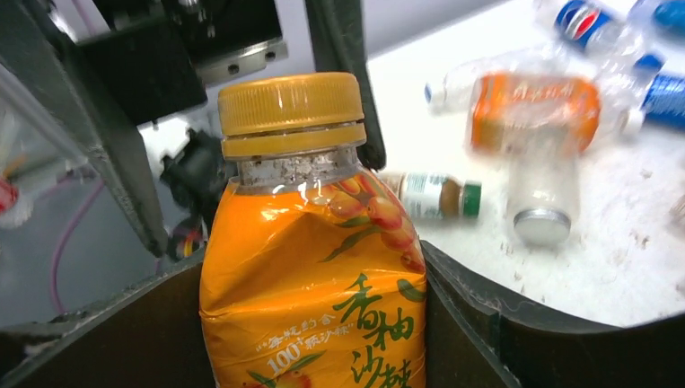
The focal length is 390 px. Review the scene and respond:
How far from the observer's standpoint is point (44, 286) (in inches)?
22.51

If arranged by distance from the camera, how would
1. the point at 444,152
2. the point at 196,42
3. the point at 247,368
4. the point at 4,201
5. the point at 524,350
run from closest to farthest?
the point at 524,350 < the point at 247,368 < the point at 196,42 < the point at 444,152 < the point at 4,201

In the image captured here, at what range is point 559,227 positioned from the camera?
398 millimetres

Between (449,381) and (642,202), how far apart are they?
1.548ft

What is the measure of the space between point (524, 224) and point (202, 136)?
379 millimetres

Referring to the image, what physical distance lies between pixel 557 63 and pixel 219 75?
566 millimetres

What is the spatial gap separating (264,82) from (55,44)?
0.308 feet

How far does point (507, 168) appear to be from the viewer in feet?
1.703

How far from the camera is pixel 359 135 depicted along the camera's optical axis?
0.102m

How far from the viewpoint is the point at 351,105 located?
0.324 ft

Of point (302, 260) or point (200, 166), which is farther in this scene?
point (200, 166)

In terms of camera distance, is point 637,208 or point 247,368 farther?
point 637,208

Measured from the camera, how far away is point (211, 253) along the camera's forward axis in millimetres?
96

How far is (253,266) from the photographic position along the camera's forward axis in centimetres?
8.9

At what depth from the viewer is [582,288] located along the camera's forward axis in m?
0.403

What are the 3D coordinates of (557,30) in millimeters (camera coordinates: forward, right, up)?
(642, 350, 265)

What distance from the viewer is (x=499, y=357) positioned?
6.9 centimetres

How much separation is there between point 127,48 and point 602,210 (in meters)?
0.492

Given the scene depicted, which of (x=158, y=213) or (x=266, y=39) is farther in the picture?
(x=266, y=39)

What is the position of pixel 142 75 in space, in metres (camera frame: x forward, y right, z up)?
(0.171, -0.090, 0.053)

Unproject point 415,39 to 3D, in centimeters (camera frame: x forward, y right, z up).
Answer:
(75.7, 14.0, 29.7)

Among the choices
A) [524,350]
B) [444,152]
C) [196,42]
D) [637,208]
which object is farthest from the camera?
[444,152]

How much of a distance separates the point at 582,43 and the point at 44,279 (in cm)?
90.5
